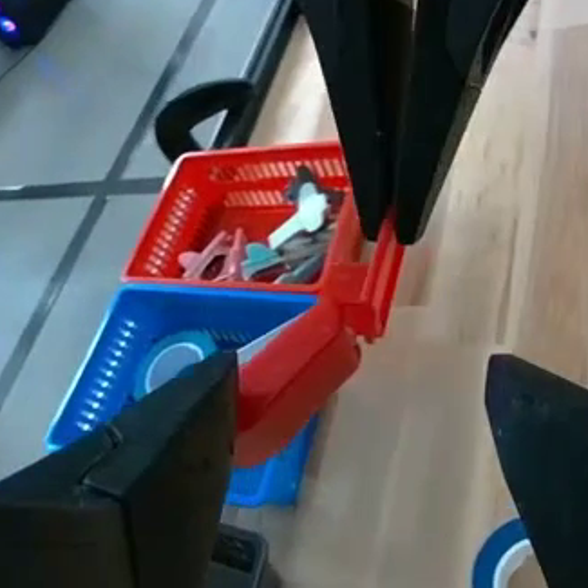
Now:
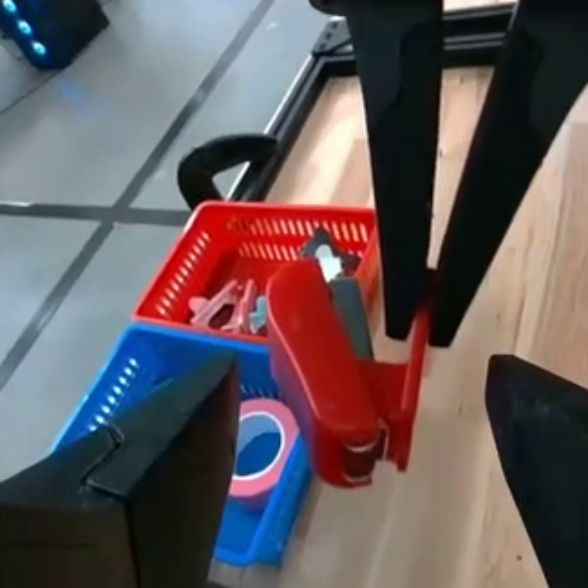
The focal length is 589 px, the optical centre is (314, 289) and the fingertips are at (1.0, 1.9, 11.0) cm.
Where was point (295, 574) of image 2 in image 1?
[310, 511]
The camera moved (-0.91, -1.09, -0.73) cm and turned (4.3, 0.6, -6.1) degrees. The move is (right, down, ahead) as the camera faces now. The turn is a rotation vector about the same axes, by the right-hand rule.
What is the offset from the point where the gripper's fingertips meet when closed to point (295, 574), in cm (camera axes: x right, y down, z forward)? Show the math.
In image 1: (310, 511)
Lens distortion: small
With the camera's turn undone = (310, 511) rotated by (-4.3, -0.6, 6.1) degrees = (277, 561)
Parallax in x = 277 − 295 = -18 px
Pixels from centre = 277 − 314 = -37 px
Depth = (focal length × move right − pixels from centre × move ahead) / parallax = (589 × (-0.91) − (-37) × (-0.73)) / (-18) = (-535.99 − 27.01) / (-18) = -563 / (-18) = 31.3 cm
Right of the camera ≈ -1.0 cm
Down from the camera ≈ 15.3 cm
Offset = (right, down, depth) − fingertips = (-1.0, 15.3, 31.3) − (1.0, 1.9, 11.0) = (-2.0, 13.4, 20.3) cm
Would closing now pinch that exact spot? no
